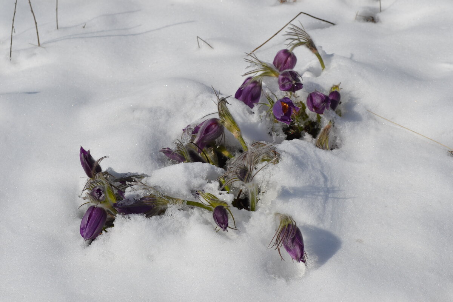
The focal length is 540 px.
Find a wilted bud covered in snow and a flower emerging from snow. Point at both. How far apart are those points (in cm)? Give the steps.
Wilted bud covered in snow: pixel (289, 238), depth ≈ 48.0 cm
Flower emerging from snow: pixel (142, 205), depth ≈ 50.7 cm
Offset across the image ≈ 13.6 cm
Depth offset = 50.7 − 48.0 = 2.7 cm
Straight-line distance = √(offset across the image² + depth offset²) = √(13.6² + 2.7²) = 13.9 cm
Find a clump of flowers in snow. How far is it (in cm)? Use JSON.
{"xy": [226, 154], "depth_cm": 59.4}
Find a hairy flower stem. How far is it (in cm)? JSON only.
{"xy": [253, 195], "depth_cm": 51.7}
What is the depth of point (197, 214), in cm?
51.8
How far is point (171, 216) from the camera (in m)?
0.515
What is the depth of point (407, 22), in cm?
79.1
